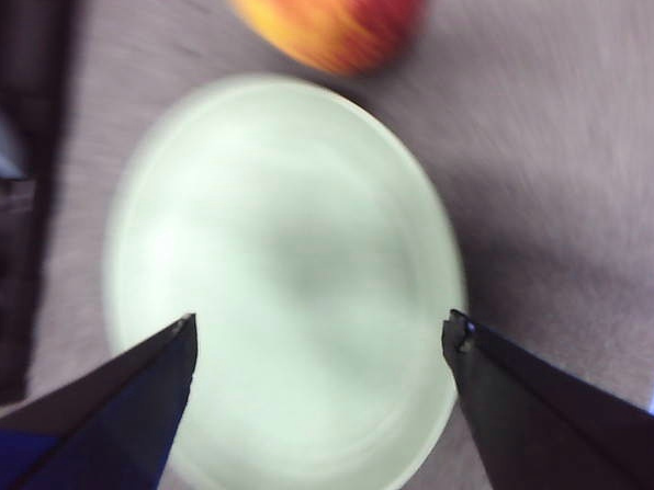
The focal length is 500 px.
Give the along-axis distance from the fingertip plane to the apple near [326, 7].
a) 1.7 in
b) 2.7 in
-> b
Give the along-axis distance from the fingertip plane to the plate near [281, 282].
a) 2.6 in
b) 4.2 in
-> b
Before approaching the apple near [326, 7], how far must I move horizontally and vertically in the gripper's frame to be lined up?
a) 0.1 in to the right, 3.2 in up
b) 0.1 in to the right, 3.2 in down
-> a
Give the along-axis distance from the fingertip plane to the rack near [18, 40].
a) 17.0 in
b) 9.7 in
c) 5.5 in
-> b
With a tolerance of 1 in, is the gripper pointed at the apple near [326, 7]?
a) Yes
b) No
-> b
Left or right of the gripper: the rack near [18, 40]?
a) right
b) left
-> b
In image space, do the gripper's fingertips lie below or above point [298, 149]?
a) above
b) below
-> b
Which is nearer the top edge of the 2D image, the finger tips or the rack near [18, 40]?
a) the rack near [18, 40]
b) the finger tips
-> a
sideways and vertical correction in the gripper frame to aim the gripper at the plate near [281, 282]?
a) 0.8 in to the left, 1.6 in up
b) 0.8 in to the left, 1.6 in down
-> b
